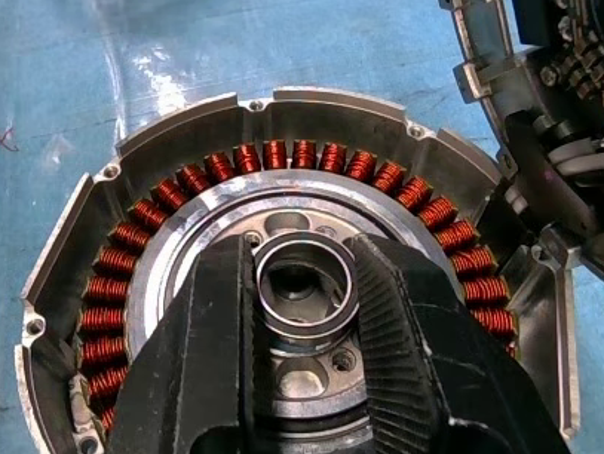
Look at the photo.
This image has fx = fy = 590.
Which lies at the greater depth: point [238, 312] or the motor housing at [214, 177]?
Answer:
the motor housing at [214, 177]
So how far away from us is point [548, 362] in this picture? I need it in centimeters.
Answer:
about 10.2 cm
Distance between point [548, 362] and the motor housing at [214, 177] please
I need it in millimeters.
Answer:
about 70 mm
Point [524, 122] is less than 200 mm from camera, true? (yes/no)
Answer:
yes
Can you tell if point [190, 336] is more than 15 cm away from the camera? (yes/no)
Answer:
no
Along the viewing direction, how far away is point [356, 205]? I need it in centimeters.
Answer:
about 11.7 cm
